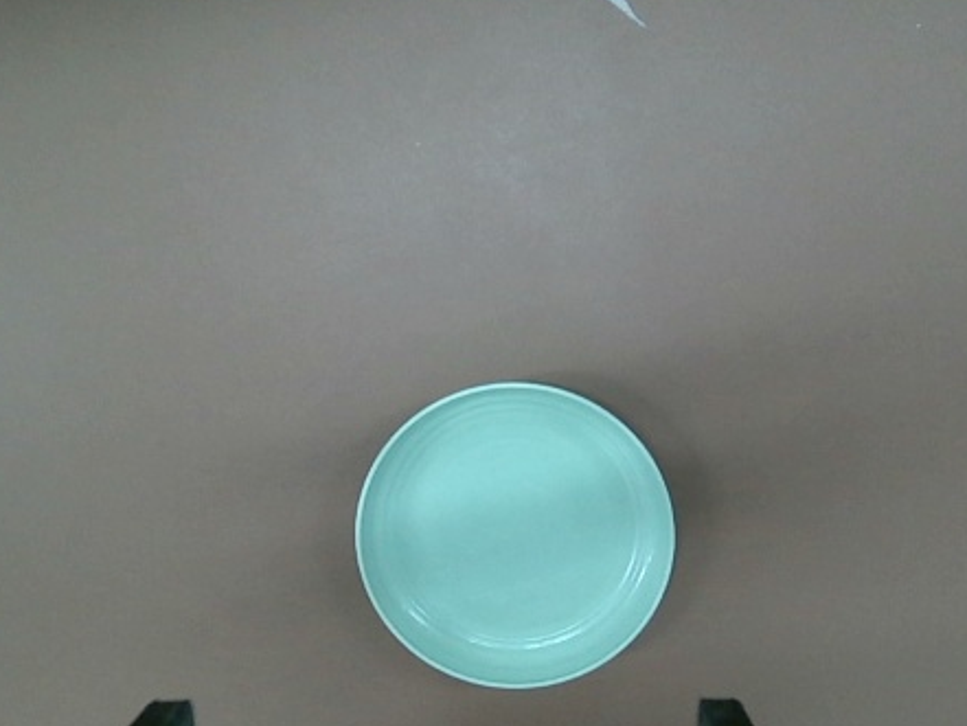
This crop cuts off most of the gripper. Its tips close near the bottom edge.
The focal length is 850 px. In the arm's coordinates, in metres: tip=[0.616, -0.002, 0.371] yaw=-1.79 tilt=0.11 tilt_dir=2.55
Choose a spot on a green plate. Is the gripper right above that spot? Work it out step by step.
Green plate: pixel (514, 564)
Spot straight below the gripper: (508, 390)
Error right in the image ≈ 0.002 m
Error up in the image ≈ -0.117 m
Image right, in the arm's axes = (cos(yaw), sin(yaw)) = (cos(-1.79), sin(-1.79)) = (-0.217, -0.976)
Image up, in the arm's axes = (-sin(yaw), cos(yaw)) = (0.976, -0.217)
Move = error right * image right + error up * image up = 0.002 * (-0.217, -0.976) + (-0.117) * (0.976, -0.217) = (-0.115, 0.023) m
New position = tip + move = (0.616, -0.002) + (-0.115, 0.023) = (0.501, 0.021) m
Distance to move = sqrt((-0.115)^2 + 0.023^2) = 0.117 m
Lined up (within 0.02 m)? 0.117 >= 0.02, so no
